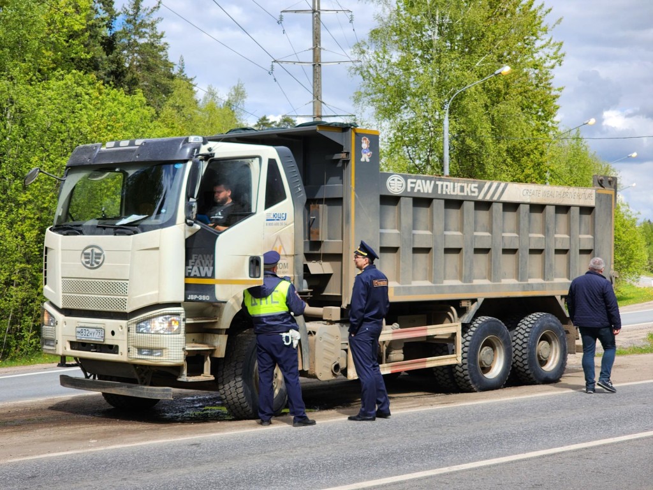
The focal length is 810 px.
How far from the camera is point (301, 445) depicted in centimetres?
709

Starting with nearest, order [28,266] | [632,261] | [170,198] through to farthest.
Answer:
[170,198], [28,266], [632,261]

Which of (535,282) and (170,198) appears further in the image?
(535,282)

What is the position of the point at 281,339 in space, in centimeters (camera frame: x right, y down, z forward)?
(-44, 93, 800)

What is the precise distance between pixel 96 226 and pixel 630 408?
6.15 metres

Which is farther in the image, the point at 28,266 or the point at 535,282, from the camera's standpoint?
the point at 28,266

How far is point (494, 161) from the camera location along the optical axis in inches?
1330

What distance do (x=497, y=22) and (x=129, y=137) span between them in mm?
18995

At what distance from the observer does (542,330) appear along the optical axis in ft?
38.4

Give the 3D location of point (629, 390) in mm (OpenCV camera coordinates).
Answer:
(3966, 1910, 10656)

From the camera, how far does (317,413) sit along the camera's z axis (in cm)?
924

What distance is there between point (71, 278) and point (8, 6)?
23897mm

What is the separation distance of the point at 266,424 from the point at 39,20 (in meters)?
24.6

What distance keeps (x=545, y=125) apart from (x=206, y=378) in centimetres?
3243

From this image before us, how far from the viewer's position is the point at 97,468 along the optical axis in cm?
623

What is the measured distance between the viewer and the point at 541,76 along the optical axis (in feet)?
121

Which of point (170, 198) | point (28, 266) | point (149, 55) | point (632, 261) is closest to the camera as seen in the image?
point (170, 198)

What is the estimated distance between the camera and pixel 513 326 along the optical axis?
38.4 feet

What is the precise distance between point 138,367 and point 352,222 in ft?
9.30

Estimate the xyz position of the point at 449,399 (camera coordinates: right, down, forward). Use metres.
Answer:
(1.56, 1.95, 10.26)

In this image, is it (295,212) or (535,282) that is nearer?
(295,212)

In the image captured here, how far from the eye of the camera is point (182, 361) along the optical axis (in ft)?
25.5

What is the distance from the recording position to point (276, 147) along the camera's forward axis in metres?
8.90
